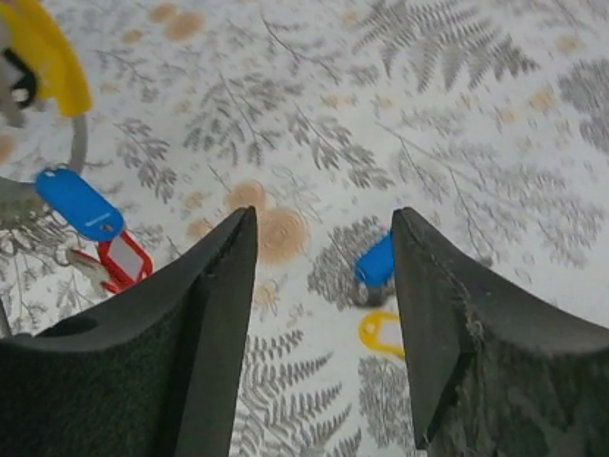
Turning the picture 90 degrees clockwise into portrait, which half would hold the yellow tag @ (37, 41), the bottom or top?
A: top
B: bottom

A

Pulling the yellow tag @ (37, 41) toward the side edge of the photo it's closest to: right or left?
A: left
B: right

A

